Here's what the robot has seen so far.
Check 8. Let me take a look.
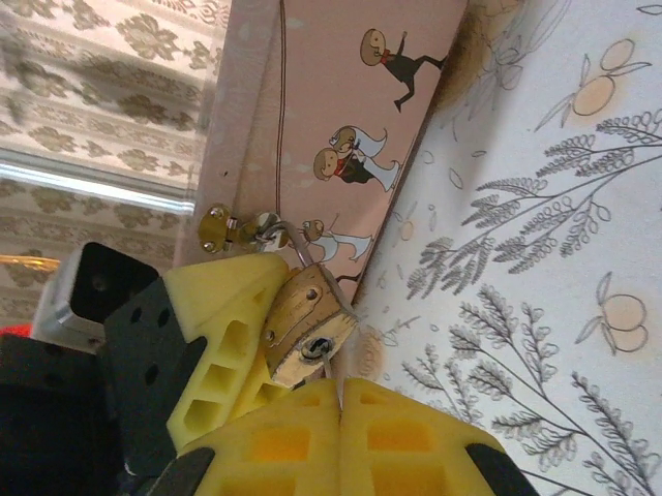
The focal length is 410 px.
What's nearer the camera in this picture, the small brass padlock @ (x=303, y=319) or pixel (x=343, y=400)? pixel (x=343, y=400)
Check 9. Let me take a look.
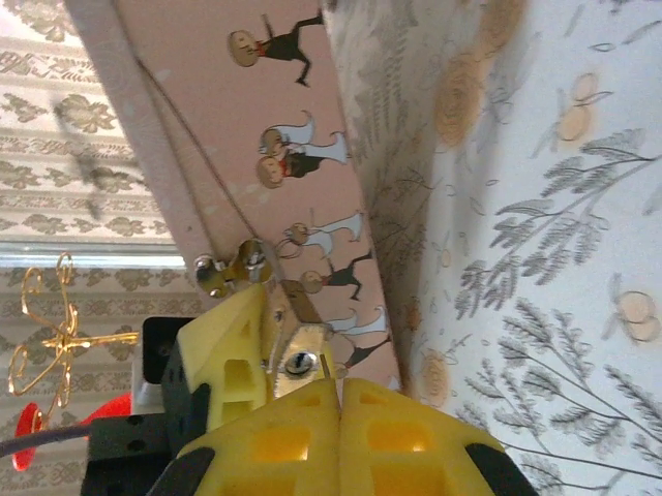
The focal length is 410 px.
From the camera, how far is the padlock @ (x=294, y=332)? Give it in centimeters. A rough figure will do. about 13 centimetres
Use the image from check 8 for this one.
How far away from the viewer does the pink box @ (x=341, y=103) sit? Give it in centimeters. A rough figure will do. about 16 centimetres
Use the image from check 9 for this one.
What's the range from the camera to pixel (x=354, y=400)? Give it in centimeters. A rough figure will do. about 8 centimetres
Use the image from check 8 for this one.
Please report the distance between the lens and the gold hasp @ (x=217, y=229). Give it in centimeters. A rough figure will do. about 15 centimetres
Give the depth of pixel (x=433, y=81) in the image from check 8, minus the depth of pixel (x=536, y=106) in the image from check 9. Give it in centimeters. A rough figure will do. 2 centimetres
